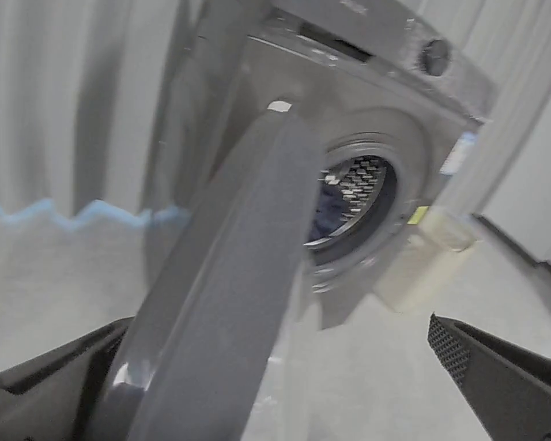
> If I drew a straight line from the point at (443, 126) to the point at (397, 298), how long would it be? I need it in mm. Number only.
777
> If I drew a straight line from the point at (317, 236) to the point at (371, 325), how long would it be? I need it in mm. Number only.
513
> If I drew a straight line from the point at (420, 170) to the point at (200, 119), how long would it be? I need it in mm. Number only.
464
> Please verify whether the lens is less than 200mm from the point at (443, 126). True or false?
false
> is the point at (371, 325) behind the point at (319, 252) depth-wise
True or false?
true
